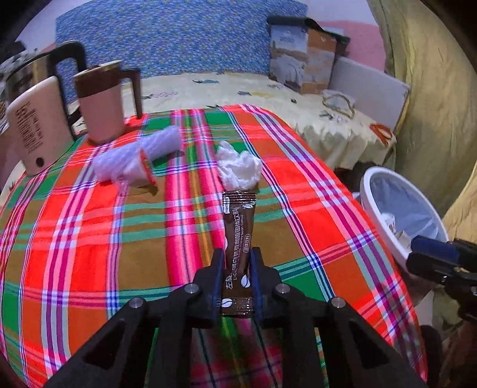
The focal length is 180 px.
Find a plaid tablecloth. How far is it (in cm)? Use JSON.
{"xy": [89, 226], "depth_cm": 13.3}
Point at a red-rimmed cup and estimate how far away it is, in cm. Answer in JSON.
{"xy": [136, 172], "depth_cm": 16.1}
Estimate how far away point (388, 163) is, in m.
0.79
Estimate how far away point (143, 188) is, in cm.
17.3
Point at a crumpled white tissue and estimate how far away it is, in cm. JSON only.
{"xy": [238, 166], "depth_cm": 16.0}
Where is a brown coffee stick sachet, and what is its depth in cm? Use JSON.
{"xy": [238, 226], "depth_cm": 12.8}
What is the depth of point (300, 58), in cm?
82.9
